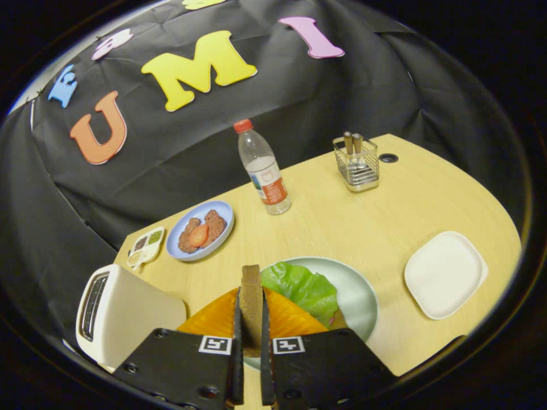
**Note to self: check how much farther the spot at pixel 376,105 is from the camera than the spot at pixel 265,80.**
Roughly 0.084 m farther from the camera.

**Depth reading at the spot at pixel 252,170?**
That's 0.331 m.

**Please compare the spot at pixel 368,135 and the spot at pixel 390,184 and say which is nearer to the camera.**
That's the spot at pixel 390,184.

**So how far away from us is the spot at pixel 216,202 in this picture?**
Roughly 0.467 m.

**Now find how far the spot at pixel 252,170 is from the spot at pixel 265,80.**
Estimated: 0.454 m.

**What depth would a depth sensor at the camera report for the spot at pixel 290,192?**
About 0.454 m from the camera.

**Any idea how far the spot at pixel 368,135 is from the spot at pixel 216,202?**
I'd say 0.689 m.

